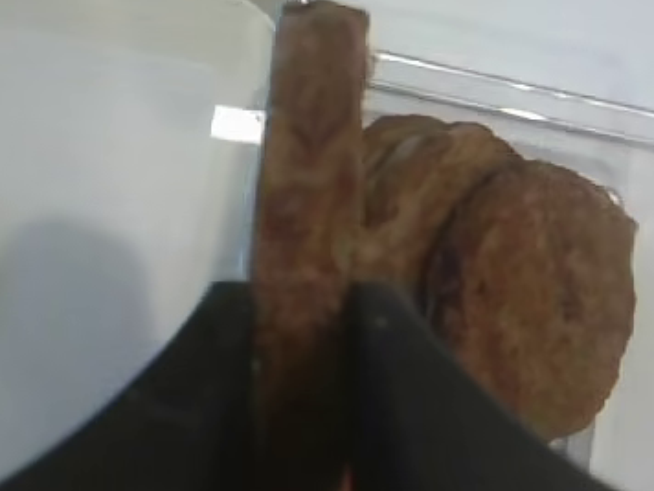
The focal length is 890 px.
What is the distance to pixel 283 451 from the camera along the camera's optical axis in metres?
0.111

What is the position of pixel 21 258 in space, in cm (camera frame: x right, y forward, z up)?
(-10.2, 30.0, -0.4)

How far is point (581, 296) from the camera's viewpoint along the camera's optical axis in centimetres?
28.6

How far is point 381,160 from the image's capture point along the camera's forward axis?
10.19 inches

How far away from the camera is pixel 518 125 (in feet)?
1.030

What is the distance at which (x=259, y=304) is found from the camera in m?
0.110

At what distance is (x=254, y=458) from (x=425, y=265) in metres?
0.151

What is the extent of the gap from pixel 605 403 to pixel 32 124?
0.213 metres

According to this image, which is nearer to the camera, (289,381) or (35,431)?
(289,381)

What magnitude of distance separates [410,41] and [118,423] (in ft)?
0.861

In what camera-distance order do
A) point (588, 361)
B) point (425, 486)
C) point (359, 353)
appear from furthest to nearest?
point (588, 361) → point (359, 353) → point (425, 486)

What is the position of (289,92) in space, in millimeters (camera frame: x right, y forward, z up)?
(-5, 114, 20)

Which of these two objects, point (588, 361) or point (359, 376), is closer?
point (359, 376)

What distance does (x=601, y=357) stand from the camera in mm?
300

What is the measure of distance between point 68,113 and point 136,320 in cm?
7.5

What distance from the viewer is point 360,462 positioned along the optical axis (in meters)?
0.105

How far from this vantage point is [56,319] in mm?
300

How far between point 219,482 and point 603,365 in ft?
0.791

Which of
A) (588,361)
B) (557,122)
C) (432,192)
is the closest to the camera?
(432,192)

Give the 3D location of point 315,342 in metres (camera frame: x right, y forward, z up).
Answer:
(-0.001, 0.110, -0.012)

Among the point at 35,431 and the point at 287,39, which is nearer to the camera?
the point at 287,39

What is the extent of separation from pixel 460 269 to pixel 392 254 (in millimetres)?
20

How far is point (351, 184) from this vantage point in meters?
0.114
